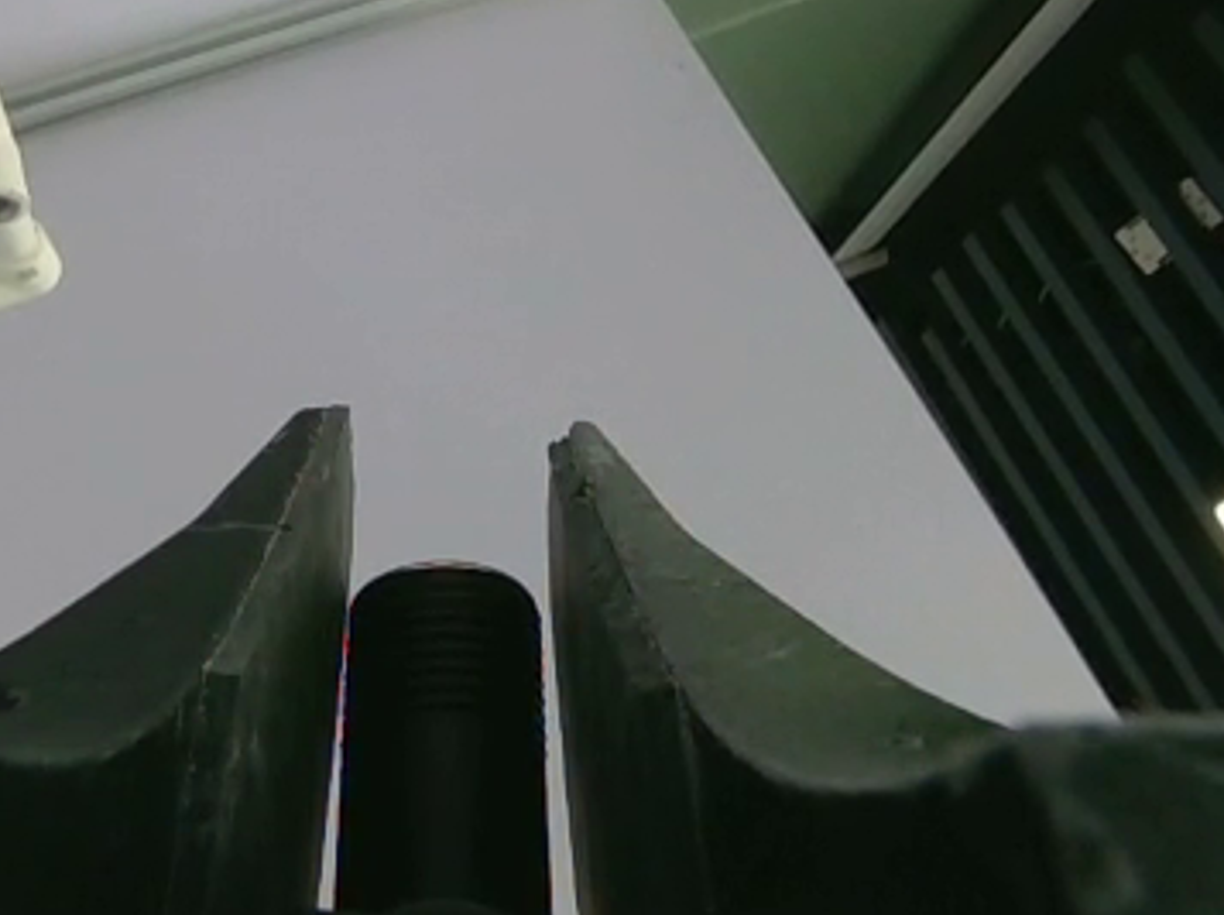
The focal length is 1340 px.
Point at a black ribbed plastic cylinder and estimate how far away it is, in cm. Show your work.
Position in the image: (444, 748)
Edges: (444, 567), (444, 903)
Size in pixels = 903 - 567 = 336 px
Actual size ≈ 3.2 cm
Distance = focal length × actual size / size in pixels = 1340 × 3.2 / 336 = 12.8 cm
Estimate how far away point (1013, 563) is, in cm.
90.3
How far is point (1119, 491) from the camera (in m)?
2.316
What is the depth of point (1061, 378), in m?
2.343
